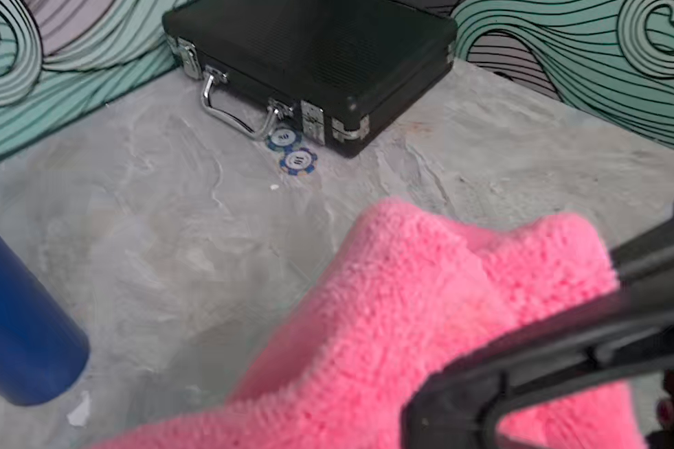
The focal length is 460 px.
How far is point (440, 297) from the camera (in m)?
0.077
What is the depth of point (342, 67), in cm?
48.6
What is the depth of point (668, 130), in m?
0.564
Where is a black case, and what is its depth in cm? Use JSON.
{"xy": [325, 51], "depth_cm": 50.2}
